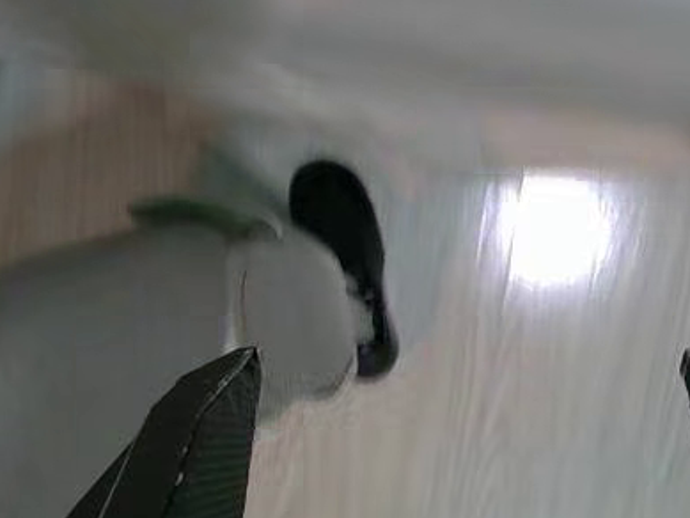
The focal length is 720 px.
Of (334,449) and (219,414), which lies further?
(334,449)

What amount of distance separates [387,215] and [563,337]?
18.0 centimetres

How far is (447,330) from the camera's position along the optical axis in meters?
0.597

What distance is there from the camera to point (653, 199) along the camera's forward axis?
22.52 inches

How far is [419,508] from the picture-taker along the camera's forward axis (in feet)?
2.021

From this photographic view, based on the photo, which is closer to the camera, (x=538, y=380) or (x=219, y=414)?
(x=219, y=414)

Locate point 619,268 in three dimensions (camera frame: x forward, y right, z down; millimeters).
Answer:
(579, 229, 8)

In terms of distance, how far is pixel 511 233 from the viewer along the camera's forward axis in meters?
0.587

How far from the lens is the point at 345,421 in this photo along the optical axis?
0.614 m

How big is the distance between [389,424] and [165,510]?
55.1 cm

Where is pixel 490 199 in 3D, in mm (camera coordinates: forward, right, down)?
(585, 120, -49)

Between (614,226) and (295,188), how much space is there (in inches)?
10.41

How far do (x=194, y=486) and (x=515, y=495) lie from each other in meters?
0.580

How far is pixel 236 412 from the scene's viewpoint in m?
0.099

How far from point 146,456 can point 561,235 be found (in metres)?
0.543

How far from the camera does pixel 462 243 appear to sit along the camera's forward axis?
0.589m

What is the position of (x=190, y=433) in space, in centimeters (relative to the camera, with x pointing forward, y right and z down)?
(8.4, -1.8, 2.0)

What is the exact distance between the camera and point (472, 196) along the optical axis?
0.586m

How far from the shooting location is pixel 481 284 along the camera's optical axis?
0.590 m

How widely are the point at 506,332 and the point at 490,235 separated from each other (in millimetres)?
83
